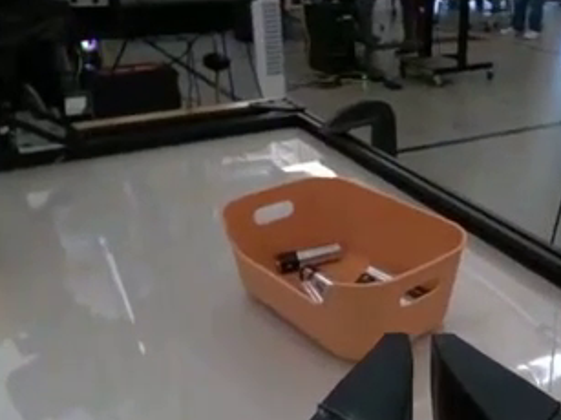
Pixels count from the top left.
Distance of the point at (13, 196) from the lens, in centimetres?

Approximately 61.6 centimetres.

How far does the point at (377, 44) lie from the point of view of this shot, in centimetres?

The camera is 517.3 centimetres from the point at (377, 44).

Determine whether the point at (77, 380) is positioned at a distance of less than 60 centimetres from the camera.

yes

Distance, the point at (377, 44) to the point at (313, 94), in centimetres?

Looks like 85.1 centimetres.

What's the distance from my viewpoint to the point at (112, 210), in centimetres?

About 56.6 centimetres.

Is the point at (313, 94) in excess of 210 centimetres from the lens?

yes

